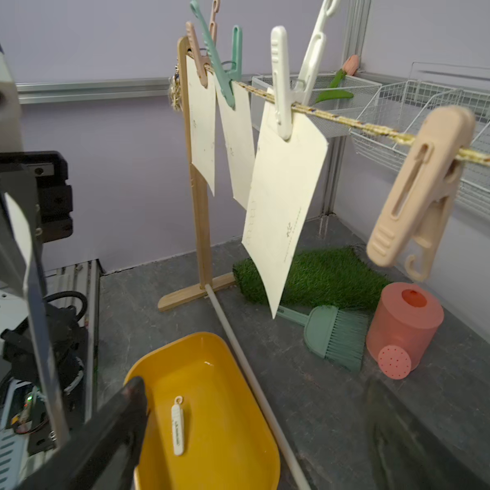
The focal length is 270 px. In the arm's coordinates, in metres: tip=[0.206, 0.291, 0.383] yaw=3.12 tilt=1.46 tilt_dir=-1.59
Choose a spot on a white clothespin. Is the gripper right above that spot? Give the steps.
White clothespin: at (286, 96)
Spot straight below the gripper: below the image
Gap right in the image ≈ 0.021 m
Gap up in the image ≈ 0.145 m
Image right, in the arm's axes = (cos(yaw), sin(yaw)) = (cos(3.12), sin(3.12)) = (-1.000, 0.022)
Image up, in the arm's axes = (-sin(yaw), cos(yaw)) = (-0.022, -1.000)
Move = gap right * image right + gap up * image up = 0.021 * (-1.000, 0.022) + 0.145 * (-0.022, -1.000) = (-0.024, -0.145) m
New position = tip + move = (0.206, 0.291) + (-0.024, -0.145) = (0.182, 0.146) m
Distance to move = sqrt((-0.024)^2 + (-0.145)^2) = 0.147 m
Lined up (within 0.02 m)? 0.147 >= 0.02, so no
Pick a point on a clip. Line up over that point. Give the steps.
Clip: at (419, 201)
Spot straight below the gripper: below the image
Gap right in the image ≈ 0.060 m
Gap up in the image ≈ 0.038 m
Image right, in the arm's axes = (cos(yaw), sin(yaw)) = (cos(3.12), sin(3.12)) = (-1.000, 0.022)
Image up, in the arm's axes = (-sin(yaw), cos(yaw)) = (-0.022, -1.000)
Move = gap right * image right + gap up * image up = 0.060 * (-1.000, 0.022) + 0.038 * (-0.022, -1.000) = (-0.061, -0.037) m
New position = tip + move = (0.206, 0.291) + (-0.061, -0.037) = (0.145, 0.254) m
Distance to move = sqrt((-0.061)^2 + (-0.037)^2) = 0.071 m
Lined up to begin with (within 0.02 m)? 0.071 >= 0.02, so no
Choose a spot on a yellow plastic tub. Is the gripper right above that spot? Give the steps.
Yellow plastic tub: at (232, 456)
Spot straight below the gripper: below the image
Gap right in the image ≈ -0.029 m
Gap up in the image ≈ 0.116 m
Image right, in the arm's axes = (cos(yaw), sin(yaw)) = (cos(3.12), sin(3.12)) = (-1.000, 0.022)
Image up, in the arm's axes = (-sin(yaw), cos(yaw)) = (-0.022, -1.000)
Move = gap right * image right + gap up * image up = -0.029 * (-1.000, 0.022) + 0.116 * (-0.022, -1.000) = (0.026, -0.117) m
New position = tip + move = (0.206, 0.291) + (0.026, -0.117) = (0.232, 0.174) m
Distance to move = sqrt(0.026^2 + (-0.117)^2) = 0.120 m
Lined up (within 0.02 m)? 0.120 >= 0.02, so no
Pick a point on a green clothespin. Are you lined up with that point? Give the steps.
Green clothespin: at (223, 75)
Spot straight below the gripper: below the image
Gap right in the image ≈ -0.028 m
Gap up in the image ≈ 0.239 m
Image right, in the arm's axes = (cos(yaw), sin(yaw)) = (cos(3.12), sin(3.12)) = (-1.000, 0.022)
Image up, in the arm's axes = (-sin(yaw), cos(yaw)) = (-0.022, -1.000)
Move = gap right * image right + gap up * image up = -0.028 * (-1.000, 0.022) + 0.239 * (-0.022, -1.000) = (0.023, -0.240) m
New position = tip + move = (0.206, 0.291) + (0.023, -0.240) = (0.229, 0.051) m
Distance to move = sqrt(0.023^2 + (-0.240)^2) = 0.241 m
Lined up (within 0.02 m)? 0.241 >= 0.02, so no
